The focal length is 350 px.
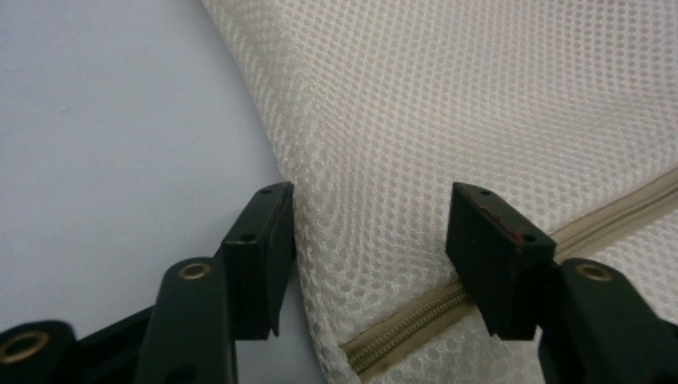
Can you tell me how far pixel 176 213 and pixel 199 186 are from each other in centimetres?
1.2

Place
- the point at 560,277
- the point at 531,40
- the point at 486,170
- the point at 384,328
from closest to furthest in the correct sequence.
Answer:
the point at 560,277, the point at 384,328, the point at 486,170, the point at 531,40

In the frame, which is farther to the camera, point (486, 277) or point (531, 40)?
point (531, 40)

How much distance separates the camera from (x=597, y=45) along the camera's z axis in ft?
0.540

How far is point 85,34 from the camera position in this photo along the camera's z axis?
147mm

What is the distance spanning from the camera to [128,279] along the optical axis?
10.0 centimetres

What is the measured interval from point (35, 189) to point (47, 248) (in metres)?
0.023

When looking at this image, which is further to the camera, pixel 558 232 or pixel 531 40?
pixel 531 40

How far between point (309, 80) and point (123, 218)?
78 mm

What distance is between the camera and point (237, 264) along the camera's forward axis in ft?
0.219

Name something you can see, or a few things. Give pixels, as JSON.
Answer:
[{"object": "mesh", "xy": [480, 103]}]

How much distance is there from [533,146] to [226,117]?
0.118 metres

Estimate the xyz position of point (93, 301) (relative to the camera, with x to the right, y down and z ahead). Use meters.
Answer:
(-0.069, 0.031, 0.097)

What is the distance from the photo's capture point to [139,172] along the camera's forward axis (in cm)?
11.8

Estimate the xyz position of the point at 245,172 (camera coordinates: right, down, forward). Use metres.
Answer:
(-0.032, -0.007, 0.120)

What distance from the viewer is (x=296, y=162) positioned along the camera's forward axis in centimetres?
10.4

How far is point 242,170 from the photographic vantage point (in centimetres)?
12.2

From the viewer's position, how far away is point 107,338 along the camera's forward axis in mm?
61
